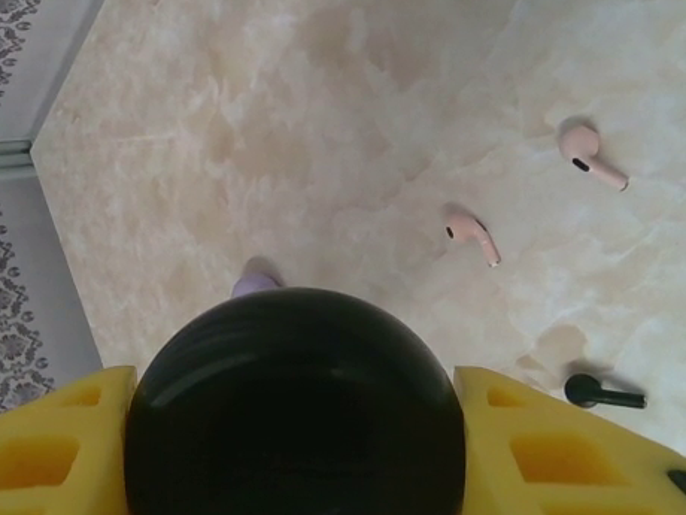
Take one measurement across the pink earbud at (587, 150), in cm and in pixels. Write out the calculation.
Physical span ≈ 3.4 cm
Edge pixels: (567, 130), (624, 187)
Span in the image = √((624 - 567)² + (187 - 130)²) = 81 px
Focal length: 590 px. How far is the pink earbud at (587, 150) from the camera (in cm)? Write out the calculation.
Distance = focal length × physical span / span in the image = 590 × 3.4 / 81 = 24.8 cm
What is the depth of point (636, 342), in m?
0.25
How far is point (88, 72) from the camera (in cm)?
59.7
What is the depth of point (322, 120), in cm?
37.2
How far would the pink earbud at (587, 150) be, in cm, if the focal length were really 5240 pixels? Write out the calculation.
Distance = focal length × physical span / span in the image = 5240 × 3.4 / 81 = 220.0 cm
